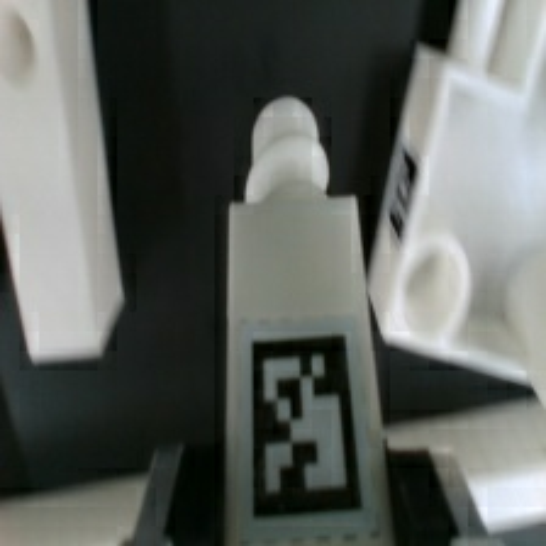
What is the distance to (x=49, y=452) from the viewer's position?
227mm

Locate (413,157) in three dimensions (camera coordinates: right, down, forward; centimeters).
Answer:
(6.1, -2.8, 17.2)

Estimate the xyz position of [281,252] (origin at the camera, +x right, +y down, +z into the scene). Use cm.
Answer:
(0.1, -0.2, 8.3)

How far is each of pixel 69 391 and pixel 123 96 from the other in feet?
0.338

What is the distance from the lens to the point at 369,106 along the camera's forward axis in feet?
0.590

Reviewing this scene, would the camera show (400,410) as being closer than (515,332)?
No

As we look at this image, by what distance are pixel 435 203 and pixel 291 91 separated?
0.078 meters

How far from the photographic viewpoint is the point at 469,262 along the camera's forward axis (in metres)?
0.198

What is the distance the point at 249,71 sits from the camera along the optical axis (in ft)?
0.572

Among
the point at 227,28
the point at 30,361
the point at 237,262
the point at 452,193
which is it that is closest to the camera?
the point at 237,262

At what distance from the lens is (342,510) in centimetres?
6.7

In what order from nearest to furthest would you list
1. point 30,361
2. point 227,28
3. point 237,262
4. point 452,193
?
1. point 237,262
2. point 227,28
3. point 452,193
4. point 30,361

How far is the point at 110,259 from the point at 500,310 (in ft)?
0.646

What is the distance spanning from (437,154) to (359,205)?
3.8 centimetres

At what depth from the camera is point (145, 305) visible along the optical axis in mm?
204

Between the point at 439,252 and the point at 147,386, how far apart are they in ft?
0.521

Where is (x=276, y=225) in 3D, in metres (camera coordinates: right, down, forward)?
(0.000, -0.005, 0.085)

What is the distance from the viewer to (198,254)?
0.197 meters

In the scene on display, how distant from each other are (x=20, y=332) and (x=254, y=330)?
0.606ft

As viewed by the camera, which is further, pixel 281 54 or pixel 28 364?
pixel 28 364

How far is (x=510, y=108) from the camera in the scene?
0.588ft

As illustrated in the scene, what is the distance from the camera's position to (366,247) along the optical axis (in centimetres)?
19.7

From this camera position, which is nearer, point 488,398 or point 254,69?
point 254,69
